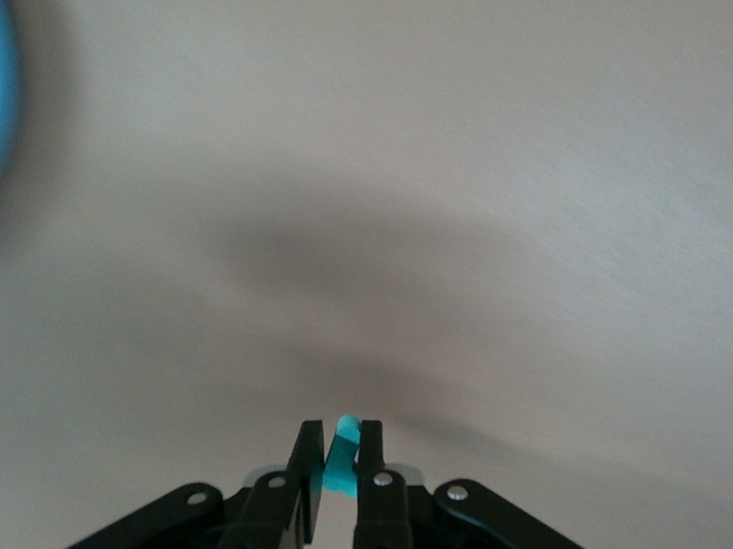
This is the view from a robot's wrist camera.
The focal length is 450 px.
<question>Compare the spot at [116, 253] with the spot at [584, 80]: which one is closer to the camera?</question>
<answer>the spot at [584, 80]</answer>
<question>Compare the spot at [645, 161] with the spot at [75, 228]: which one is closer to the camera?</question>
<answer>the spot at [645, 161]</answer>
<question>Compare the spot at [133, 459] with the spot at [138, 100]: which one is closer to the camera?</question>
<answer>the spot at [138, 100]</answer>
